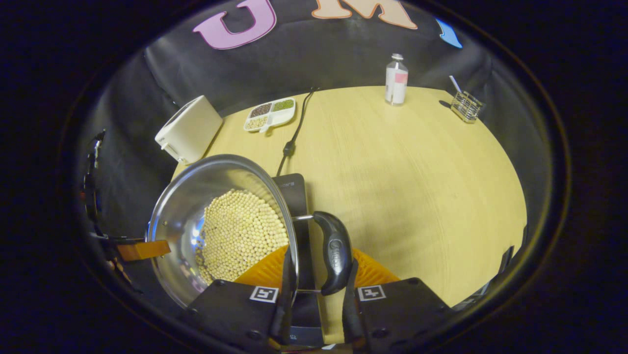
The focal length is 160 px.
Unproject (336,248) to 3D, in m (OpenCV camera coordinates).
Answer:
(0.016, 0.058, 0.109)

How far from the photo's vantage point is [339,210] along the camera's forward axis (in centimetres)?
25.2

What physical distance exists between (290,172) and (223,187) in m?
0.134

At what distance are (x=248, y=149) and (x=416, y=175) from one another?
15.23 inches

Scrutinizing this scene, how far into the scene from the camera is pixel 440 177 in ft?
0.792

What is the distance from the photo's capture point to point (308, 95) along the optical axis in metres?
0.468

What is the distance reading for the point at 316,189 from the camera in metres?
0.281

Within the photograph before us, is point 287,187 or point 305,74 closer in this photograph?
point 287,187

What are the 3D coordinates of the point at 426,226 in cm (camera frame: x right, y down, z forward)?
(18.6, 8.6, 20.3)

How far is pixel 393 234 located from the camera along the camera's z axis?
21.3 cm

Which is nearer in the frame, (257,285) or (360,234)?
(257,285)

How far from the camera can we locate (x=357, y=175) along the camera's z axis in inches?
11.06

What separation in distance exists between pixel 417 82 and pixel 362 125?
45.5cm

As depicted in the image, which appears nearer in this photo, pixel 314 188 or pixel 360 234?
pixel 360 234

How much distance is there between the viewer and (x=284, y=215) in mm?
129

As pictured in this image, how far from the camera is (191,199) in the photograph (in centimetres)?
21.0

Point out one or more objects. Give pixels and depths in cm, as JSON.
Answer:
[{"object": "round wooden table", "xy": [417, 187], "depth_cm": 24.4}]

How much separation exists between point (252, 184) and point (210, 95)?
557 millimetres
